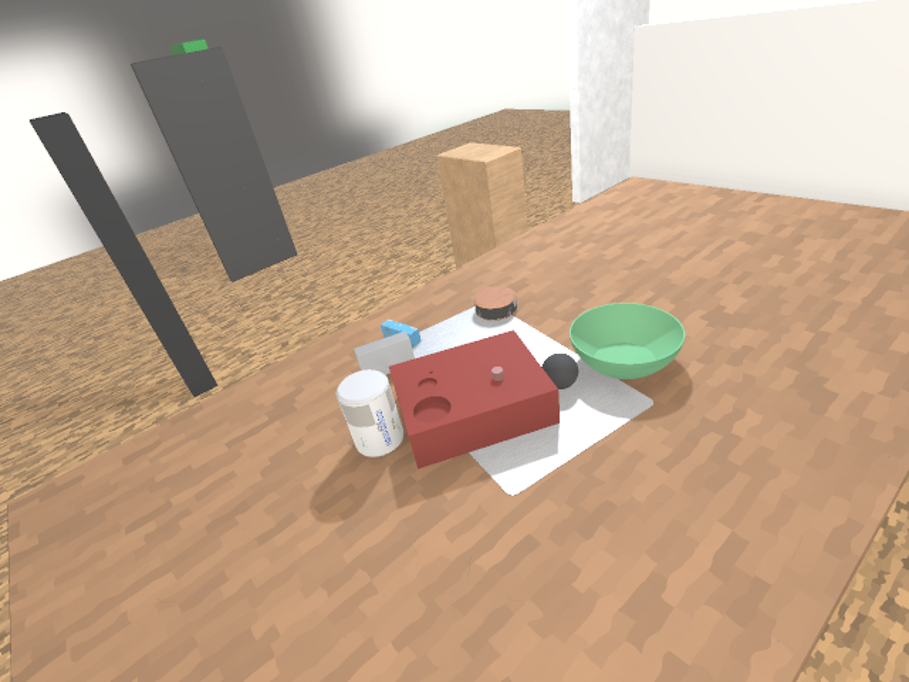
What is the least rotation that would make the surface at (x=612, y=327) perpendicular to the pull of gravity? 52°.
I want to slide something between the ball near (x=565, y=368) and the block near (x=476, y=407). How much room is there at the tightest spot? 0.009 m.
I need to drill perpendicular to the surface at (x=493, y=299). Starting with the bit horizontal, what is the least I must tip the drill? 88°.
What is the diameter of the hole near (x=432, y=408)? 0.054 m.
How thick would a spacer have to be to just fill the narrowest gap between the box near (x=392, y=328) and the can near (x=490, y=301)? 0.128 m.
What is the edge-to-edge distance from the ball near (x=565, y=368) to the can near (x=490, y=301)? 0.199 m.
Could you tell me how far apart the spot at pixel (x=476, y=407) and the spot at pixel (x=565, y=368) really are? 0.159 m.
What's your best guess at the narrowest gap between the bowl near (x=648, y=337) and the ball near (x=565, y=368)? 0.011 m.
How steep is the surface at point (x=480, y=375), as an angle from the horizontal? 0°.
